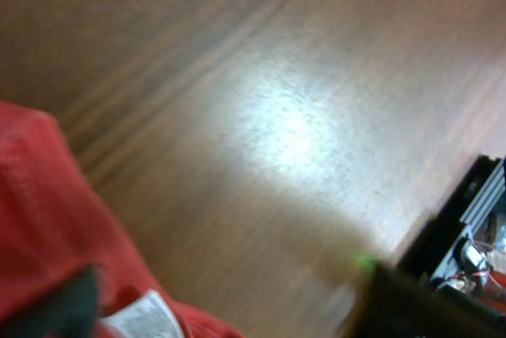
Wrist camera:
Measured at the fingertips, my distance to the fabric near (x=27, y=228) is 0.10 meters.
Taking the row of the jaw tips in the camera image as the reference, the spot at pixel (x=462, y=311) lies below it.
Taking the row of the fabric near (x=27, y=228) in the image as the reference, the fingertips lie below it.
